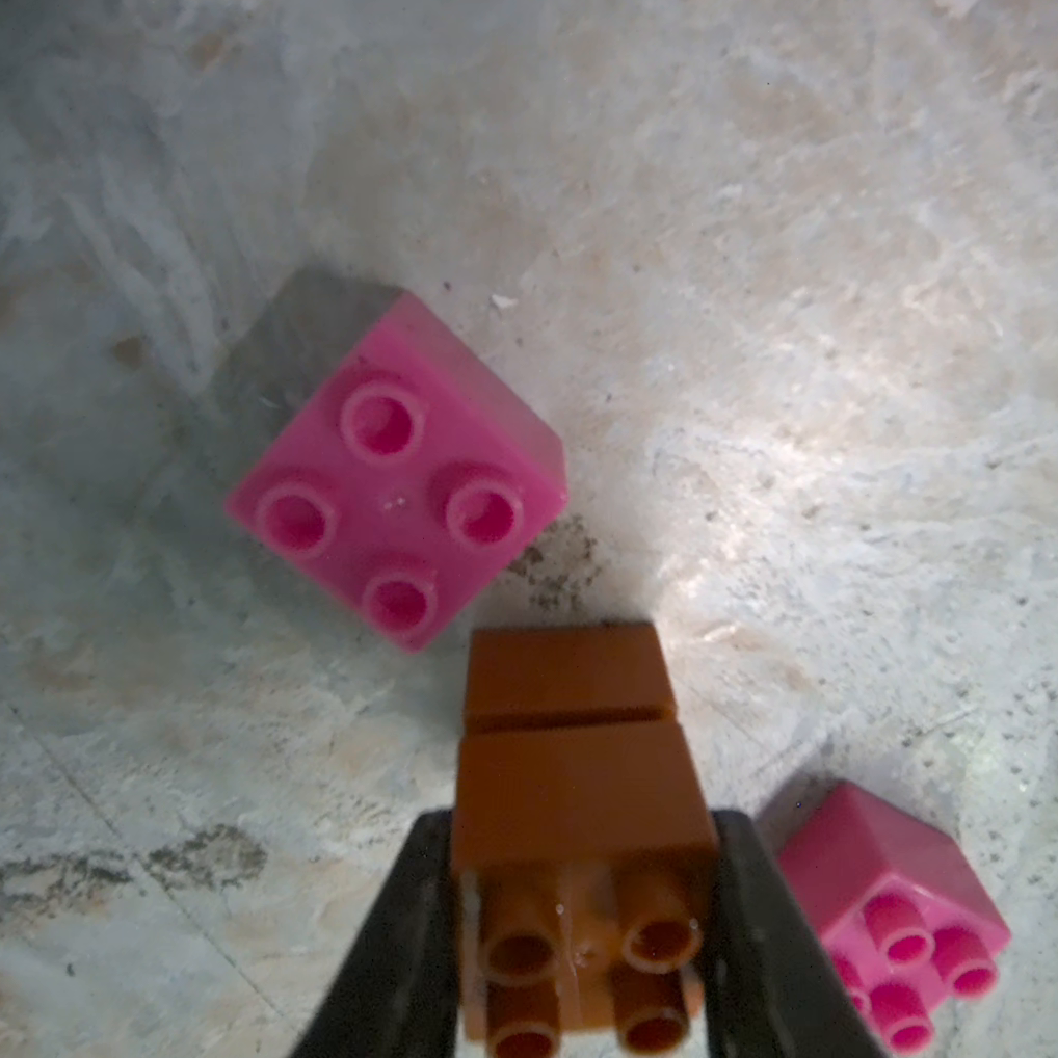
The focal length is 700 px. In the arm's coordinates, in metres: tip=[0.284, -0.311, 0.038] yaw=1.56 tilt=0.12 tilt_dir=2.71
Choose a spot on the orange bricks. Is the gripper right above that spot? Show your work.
Orange bricks: pixel (570, 739)
Where the gripper would land: (577, 842)
Offset right in the image ~ -0.001 m
Offset up in the image ~ 0.014 m
Image right, in the arm's axes = (cos(yaw), sin(yaw)) = (cos(1.56), sin(1.56)) = (0.011, 1.000)
Image up, in the arm's axes = (-sin(yaw), cos(yaw)) = (-1.000, 0.011)
Move = offset right * image right + offset up * image up = -0.001 * (0.011, 1.000) + 0.014 * (-1.000, 0.011) = (-0.014, -0.001) m
Target = tip + move = (0.284, -0.311) + (-0.014, -0.001) = (0.270, -0.312) m
Distance to move = sqrt((-0.014)**2 + (-0.001)**2) = 0.014 m
Lined up (within 0.02 m)? 0.014 < 0.02, so yes
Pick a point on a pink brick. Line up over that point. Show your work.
Pink brick: pixel (395, 503)
Where the gripper would land: (577, 842)
Offset right in the image ~ -0.022 m
Offset up in the image ~ 0.043 m
Image right, in the arm's axes = (cos(yaw), sin(yaw)) = (cos(1.56), sin(1.56)) = (0.011, 1.000)
Image up, in the arm's axes = (-sin(yaw), cos(yaw)) = (-1.000, 0.011)
Move = offset right * image right + offset up * image up = -0.022 * (0.011, 1.000) + 0.043 * (-1.000, 0.011) = (-0.043, -0.022) m
Target = tip + move = (0.284, -0.311) + (-0.043, -0.022) = (0.241, -0.333) m
Distance to move = sqrt((-0.043)**2 + (-0.022)**2) = 0.048 m
Already lined up (within 0.02 m)? 0.048 >= 0.02, so no
